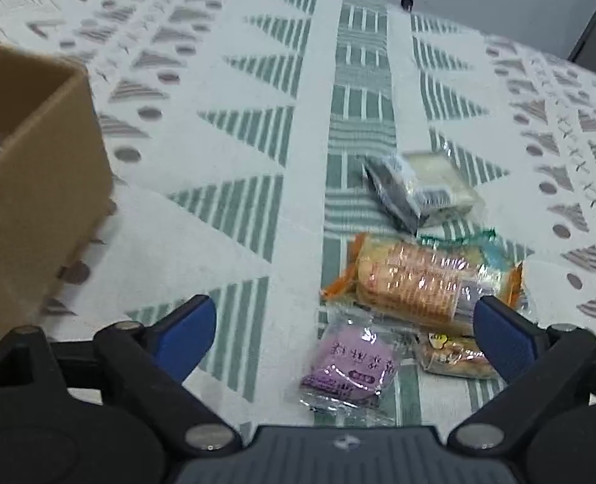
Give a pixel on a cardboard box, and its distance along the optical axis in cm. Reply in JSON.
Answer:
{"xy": [9, 206], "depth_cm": 15.5}

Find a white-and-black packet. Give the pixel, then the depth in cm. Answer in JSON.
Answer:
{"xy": [422, 187], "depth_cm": 29.0}

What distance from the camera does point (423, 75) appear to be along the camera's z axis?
0.420 m

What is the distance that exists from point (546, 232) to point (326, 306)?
19.2 cm

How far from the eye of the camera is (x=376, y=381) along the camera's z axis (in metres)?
0.209

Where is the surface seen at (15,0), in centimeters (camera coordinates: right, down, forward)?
(-33.2, -25.9, 39.9)

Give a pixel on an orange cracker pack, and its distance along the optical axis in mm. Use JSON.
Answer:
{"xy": [412, 280], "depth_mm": 239}

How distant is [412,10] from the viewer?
1.377 metres

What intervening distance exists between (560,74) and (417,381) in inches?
18.31

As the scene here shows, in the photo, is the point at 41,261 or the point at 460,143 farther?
the point at 460,143

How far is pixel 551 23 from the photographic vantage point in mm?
1302

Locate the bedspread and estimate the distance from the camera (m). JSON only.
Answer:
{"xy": [226, 125], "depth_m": 0.329}

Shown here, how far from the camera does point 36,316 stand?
0.691 ft

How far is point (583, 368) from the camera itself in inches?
2.97

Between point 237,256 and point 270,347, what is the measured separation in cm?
5.9

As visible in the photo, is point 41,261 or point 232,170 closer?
point 41,261

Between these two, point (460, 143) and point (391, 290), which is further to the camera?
point (460, 143)

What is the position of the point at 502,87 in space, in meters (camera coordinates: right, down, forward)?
(0.217, -0.162, 0.436)

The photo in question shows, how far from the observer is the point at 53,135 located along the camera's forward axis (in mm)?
170

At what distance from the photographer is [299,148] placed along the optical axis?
33.0 centimetres

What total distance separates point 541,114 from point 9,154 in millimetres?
460
